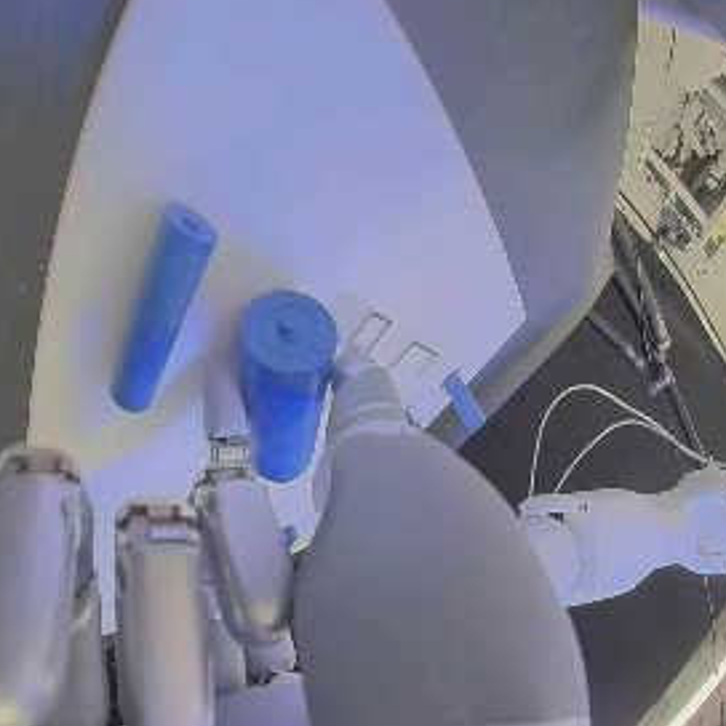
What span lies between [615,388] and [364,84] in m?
0.769

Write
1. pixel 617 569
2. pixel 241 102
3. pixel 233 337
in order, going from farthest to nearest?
pixel 617 569
pixel 233 337
pixel 241 102

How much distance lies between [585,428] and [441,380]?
53.6 cm

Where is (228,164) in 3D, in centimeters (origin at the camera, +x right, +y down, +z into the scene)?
(-3.2, -4.2, 8.4)

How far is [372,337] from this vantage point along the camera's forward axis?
0.164 meters

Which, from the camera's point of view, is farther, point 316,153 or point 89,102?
point 316,153

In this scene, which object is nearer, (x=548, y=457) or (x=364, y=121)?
(x=364, y=121)

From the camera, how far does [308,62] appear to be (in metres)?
0.081

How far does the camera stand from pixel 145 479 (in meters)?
0.138

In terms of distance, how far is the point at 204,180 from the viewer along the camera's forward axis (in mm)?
83

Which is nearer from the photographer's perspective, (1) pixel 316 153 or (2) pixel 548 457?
(1) pixel 316 153

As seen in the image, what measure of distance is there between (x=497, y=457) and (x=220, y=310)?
0.712m

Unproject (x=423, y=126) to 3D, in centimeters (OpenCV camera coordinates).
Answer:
(2.2, -6.6, 11.9)

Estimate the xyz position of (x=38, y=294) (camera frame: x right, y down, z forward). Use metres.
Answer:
(-0.081, -0.019, 0.069)

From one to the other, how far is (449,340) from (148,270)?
0.717 feet

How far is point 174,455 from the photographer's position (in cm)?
14.2

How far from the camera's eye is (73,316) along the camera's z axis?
0.076m

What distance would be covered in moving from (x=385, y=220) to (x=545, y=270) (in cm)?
23.8

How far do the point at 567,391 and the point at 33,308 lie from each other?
79.9 cm

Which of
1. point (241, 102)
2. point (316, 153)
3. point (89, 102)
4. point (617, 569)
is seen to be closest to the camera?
point (89, 102)

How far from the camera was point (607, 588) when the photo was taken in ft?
1.165

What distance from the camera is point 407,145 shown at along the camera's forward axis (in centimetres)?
12.1

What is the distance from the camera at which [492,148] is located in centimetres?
15.3
